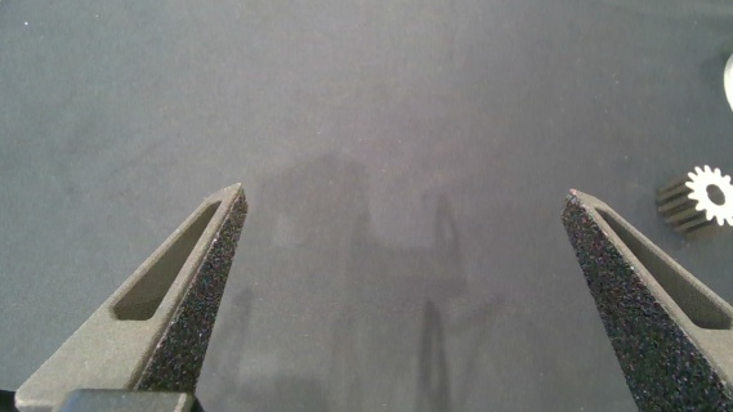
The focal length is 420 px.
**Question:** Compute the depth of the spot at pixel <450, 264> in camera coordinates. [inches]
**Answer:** About 9.6in.

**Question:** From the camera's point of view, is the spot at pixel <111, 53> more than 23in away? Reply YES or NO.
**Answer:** NO.

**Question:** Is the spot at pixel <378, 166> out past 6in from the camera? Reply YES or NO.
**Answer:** YES.

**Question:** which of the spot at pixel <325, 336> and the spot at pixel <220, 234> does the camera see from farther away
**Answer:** The spot at pixel <325, 336>.

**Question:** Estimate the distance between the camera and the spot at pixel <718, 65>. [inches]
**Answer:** About 13.9in.

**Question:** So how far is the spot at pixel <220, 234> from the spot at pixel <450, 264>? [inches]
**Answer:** About 6.5in.

